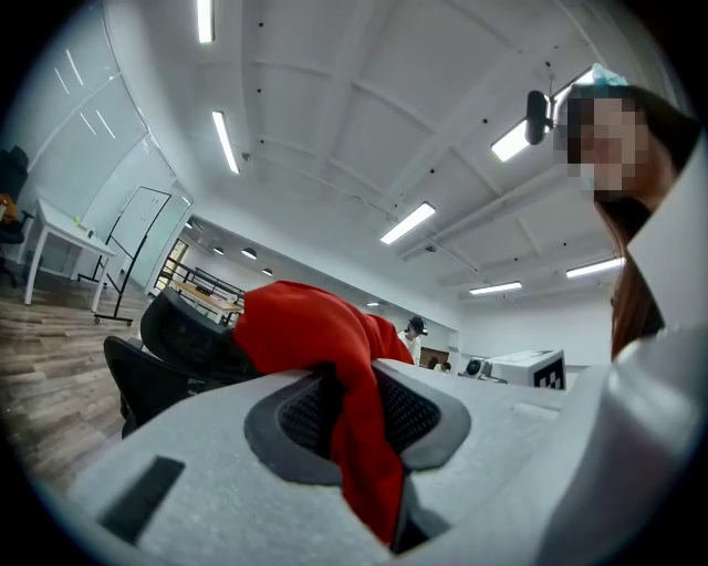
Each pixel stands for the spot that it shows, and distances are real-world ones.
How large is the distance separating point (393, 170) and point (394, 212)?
2.902 feet

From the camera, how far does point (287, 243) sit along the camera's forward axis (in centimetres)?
374.1

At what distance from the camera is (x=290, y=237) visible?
12.440ft

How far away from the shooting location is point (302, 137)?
8.058 ft

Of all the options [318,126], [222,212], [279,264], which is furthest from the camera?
[279,264]

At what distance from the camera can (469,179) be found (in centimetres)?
212.9

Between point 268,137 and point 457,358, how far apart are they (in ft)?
25.601

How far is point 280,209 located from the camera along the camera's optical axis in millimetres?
3808

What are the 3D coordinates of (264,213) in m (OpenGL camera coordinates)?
(-2.198, 1.616, -3.669)

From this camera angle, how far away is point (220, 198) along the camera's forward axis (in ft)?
10.972

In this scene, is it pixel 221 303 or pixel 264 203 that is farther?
pixel 264 203

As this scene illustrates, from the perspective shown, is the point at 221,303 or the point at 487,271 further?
the point at 487,271

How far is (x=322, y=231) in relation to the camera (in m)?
4.066

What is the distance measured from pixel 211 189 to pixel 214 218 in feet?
3.106

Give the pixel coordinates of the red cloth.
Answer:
(354, 408)

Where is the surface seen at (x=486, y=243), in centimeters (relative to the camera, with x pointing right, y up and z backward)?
(279.9, 76.0, -297.1)

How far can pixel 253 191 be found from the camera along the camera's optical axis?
3655 mm

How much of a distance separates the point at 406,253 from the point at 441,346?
144.98 inches
